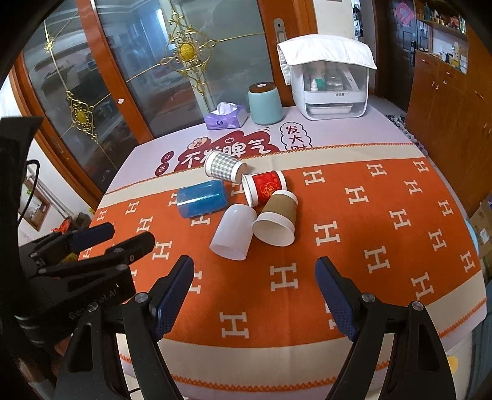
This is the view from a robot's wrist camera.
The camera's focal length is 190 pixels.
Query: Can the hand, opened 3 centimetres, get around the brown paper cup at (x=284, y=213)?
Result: no
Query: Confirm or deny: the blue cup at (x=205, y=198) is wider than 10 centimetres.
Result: no
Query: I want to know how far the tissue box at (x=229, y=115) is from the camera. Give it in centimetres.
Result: approx. 61.5 centimetres
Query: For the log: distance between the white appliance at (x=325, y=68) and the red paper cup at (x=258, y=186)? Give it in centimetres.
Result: approx. 47.5 centimetres
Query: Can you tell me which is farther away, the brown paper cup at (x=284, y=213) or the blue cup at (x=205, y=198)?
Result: the blue cup
